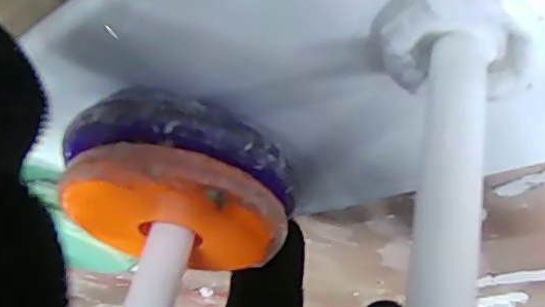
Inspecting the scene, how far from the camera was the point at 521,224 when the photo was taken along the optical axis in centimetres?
17.1

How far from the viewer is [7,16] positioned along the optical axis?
13.0 centimetres

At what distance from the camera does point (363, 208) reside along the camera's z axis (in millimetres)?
183

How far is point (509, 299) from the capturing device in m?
0.225

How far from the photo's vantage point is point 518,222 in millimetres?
170

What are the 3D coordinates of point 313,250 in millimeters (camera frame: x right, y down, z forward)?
(17, 38, 219)

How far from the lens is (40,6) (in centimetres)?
12.6

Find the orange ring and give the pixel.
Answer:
(172, 212)

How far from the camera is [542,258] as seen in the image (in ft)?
0.616

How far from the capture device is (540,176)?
147mm

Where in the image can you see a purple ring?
[181,132]
